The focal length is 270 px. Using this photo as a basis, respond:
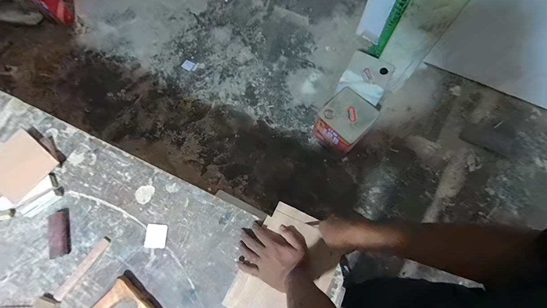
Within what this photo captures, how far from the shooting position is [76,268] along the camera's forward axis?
0.603 metres

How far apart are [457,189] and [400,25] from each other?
91.4 cm

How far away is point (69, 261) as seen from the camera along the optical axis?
1.988 feet

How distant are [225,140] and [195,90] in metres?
0.391

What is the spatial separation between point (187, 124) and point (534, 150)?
6.583ft

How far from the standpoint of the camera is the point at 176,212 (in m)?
0.642

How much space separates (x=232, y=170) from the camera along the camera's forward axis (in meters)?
1.514

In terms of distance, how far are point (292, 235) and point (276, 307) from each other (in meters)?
0.151

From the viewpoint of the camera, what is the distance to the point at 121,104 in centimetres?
165.3

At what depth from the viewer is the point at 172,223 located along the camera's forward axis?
635 mm

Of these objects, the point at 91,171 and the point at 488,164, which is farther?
the point at 488,164

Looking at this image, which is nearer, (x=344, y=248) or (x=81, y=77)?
(x=344, y=248)

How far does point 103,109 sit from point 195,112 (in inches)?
22.03

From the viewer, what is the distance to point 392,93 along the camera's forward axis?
157.0 cm

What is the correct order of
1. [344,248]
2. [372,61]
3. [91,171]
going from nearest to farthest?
[344,248]
[91,171]
[372,61]

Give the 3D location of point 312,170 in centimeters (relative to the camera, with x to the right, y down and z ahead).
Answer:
(22.2, 9.5, 151.1)

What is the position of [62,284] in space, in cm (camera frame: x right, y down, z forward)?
(-46.7, 28.9, 59.2)

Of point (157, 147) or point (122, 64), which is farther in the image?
point (122, 64)

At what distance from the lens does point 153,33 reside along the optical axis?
183.1cm

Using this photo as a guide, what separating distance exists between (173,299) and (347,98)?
1.149m

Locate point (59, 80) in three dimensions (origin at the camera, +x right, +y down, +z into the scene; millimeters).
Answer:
(-1313, -450, 1641)

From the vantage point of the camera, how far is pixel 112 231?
629 millimetres

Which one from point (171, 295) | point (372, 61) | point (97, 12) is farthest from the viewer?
point (97, 12)
